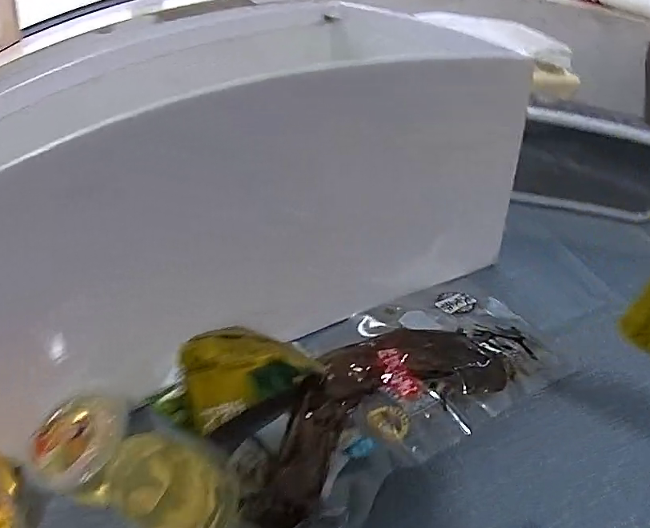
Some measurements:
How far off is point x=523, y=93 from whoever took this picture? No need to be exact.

0.20 metres.

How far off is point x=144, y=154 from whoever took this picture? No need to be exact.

0.15 metres.

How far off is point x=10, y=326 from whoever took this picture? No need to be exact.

0.15 metres.

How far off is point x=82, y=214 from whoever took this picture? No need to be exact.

0.14 metres.

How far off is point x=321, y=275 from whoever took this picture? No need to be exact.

0.21 metres.

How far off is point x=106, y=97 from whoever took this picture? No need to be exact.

0.30 metres.

